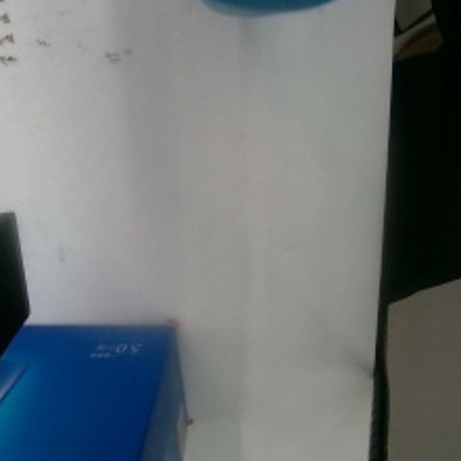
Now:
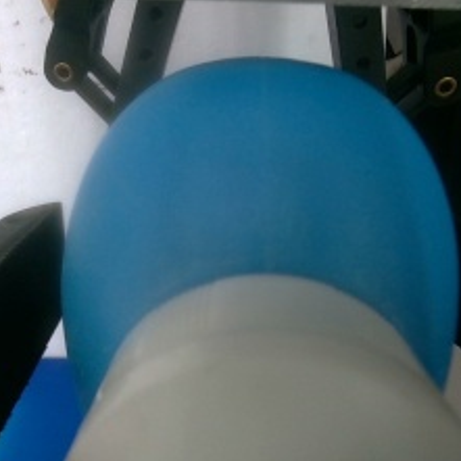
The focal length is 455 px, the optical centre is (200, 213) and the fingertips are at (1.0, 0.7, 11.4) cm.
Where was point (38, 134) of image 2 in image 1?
[52, 106]
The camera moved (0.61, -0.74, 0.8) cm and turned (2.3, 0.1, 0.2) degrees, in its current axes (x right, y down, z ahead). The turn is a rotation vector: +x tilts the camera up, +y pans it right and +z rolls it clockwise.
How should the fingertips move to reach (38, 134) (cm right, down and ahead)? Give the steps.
Match in image 1: (52, 106)
Lens distortion: small
Without the rotation = (52, 106) rotated by (-2.3, -0.1, -0.2) degrees = (52, 126)
Disparity in x = 52 - 38 = 14 px
Pixels from centre = 52 - 200 = -148 px
Depth = (focal length * move right - pixels from centre * move ahead) / disparity = (455 * 0.61 - (-148) * 0.8) / 14 = (277.55 - (-118.4)) / 14 = 395.95 / 14 = 28.3 cm
Right of the camera = (x - centre x) * depth / focal length = (38 - 200) * 28.3 / 455 = -10.1 cm
Down from the camera = (y - centre y) * depth / focal length = (134 - 213) * 28.3 / 455 = -4.9 cm
From the fingertips = (right, down, depth) - fingertips = (-10.1, -4.9, 28.3) - (1.0, 0.7, 11.4) = (-11.1, -5.6, 16.9) cm
Between the fingers? no
